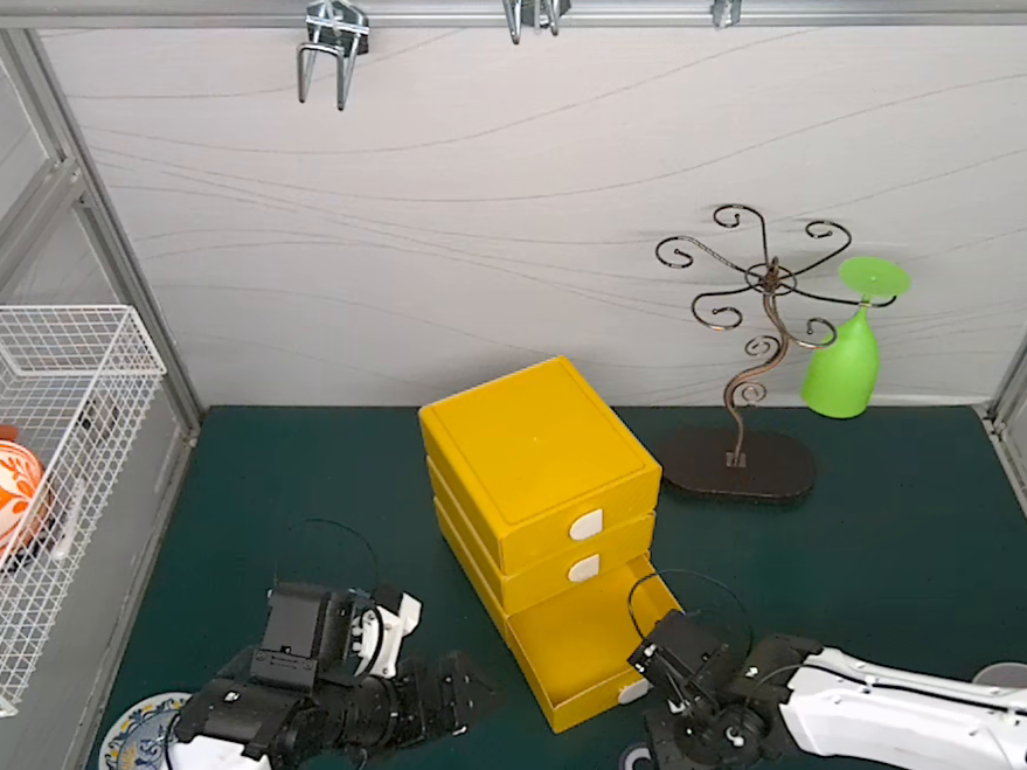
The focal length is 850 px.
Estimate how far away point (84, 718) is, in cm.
99.6
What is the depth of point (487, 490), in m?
0.861
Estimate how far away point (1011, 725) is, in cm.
49.8
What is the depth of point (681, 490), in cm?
113.8
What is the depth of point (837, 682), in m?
0.591
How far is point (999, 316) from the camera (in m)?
1.152
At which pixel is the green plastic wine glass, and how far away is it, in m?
(839, 369), 0.962 m
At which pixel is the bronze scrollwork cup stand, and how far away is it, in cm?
(736, 462), 116.1 cm
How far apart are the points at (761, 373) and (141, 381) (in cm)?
67.0
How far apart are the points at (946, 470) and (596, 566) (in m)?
0.546
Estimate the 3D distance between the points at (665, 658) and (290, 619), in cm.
29.8
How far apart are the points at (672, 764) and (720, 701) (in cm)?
15.6
